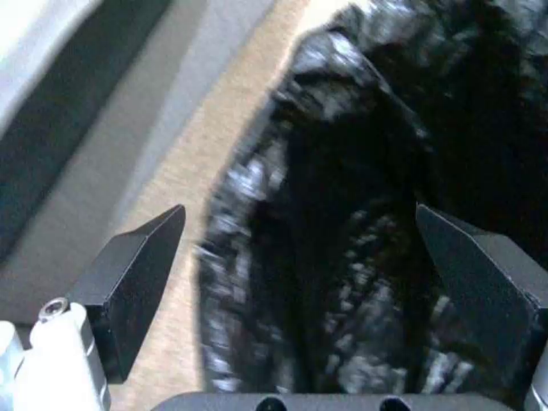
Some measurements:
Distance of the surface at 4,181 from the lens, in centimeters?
Estimated at 23.9 centimeters.
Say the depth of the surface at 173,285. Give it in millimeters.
It's roughly 408 millimeters from the lens.
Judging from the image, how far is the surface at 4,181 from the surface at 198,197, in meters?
roughly 0.240 meters
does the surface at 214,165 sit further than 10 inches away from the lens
yes
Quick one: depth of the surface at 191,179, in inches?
The depth is 18.4 inches.
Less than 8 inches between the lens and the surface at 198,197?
no
